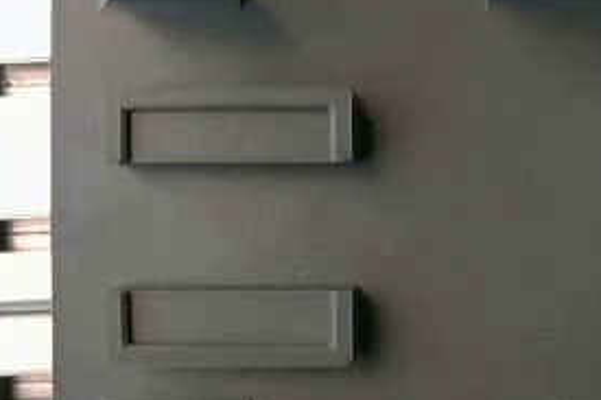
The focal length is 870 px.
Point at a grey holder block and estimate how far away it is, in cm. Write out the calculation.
Position in the image: (228, 125)
Endpoints: (107, 128), (352, 124)
Span in pixels = √((352 - 107)² + (128 - 124)²) = 245 px
Physical span ≈ 5.7 cm
Distance = focal length × physical span / span in pixels = 870 × 5.7 / 245 = 20.2 cm
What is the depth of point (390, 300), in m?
0.213
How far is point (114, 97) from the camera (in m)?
0.202
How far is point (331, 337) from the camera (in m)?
0.202
